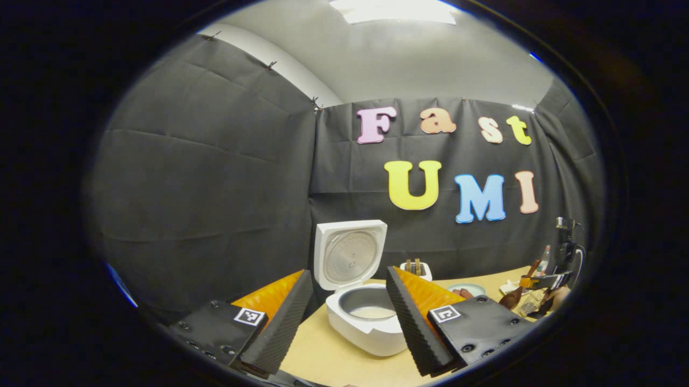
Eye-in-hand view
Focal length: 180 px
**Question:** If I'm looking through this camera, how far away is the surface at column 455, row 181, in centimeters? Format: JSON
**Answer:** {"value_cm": 90.8}

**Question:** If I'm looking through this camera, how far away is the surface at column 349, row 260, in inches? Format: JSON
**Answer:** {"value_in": 21.2}

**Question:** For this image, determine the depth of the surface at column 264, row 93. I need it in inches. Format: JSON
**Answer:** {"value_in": 33.0}

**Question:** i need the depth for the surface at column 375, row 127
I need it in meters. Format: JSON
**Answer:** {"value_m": 1.211}

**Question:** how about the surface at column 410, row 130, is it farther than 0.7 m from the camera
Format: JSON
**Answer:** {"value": true}

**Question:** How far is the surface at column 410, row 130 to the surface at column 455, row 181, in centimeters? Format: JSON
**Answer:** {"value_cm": 51.4}

